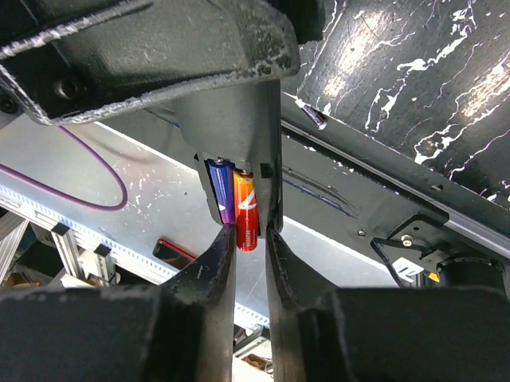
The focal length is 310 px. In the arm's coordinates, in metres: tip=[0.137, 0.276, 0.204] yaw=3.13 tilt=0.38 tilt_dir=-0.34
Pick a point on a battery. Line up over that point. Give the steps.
Battery: at (247, 212)
Spot straight below the gripper: (254, 234)
Offset right in the image ≈ -0.001 m
Offset up in the image ≈ 0.019 m
Image right, in the arm's axes = (cos(yaw), sin(yaw)) = (cos(3.13), sin(3.13)) = (-1.000, 0.012)
Image up, in the arm's axes = (-sin(yaw), cos(yaw)) = (-0.012, -1.000)
Move = offset right × image right + offset up × image up = -0.001 × (-1.000, 0.012) + 0.019 × (-0.012, -1.000) = (0.001, -0.019) m
Target = tip + move = (0.137, 0.276) + (0.001, -0.019) = (0.138, 0.257) m
Length of the move = √(0.001² + (-0.019)²) = 0.019 m
Lined up before moving (within 0.02 m)? 0.019 < 0.02, so yes
